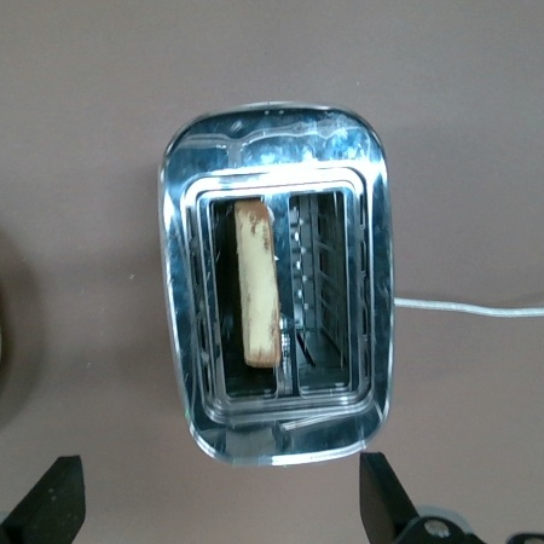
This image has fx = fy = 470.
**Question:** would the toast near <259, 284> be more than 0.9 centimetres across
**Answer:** yes

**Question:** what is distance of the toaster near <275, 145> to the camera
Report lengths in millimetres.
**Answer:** 295 millimetres

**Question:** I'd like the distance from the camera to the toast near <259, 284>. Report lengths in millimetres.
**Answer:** 282 millimetres

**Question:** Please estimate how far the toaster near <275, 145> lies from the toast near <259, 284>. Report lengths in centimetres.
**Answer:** 8.9 centimetres

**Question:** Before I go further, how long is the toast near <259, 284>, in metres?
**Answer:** 0.107 metres

